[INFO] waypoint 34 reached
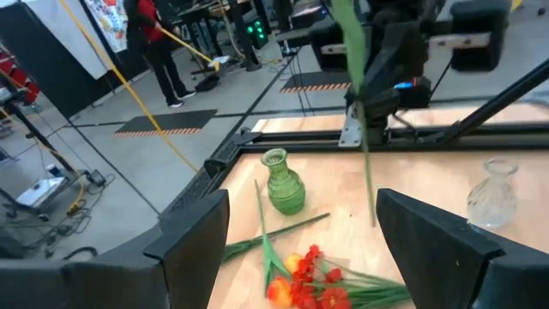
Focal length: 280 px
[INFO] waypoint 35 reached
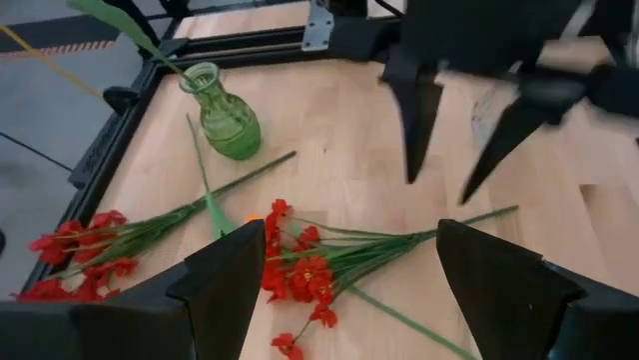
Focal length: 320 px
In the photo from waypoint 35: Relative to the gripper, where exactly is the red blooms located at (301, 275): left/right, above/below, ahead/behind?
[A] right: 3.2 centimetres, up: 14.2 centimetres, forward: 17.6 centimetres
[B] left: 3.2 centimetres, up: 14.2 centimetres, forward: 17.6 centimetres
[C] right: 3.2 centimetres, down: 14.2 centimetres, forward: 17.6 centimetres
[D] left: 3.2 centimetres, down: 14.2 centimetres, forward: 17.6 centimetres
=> [D] left: 3.2 centimetres, down: 14.2 centimetres, forward: 17.6 centimetres
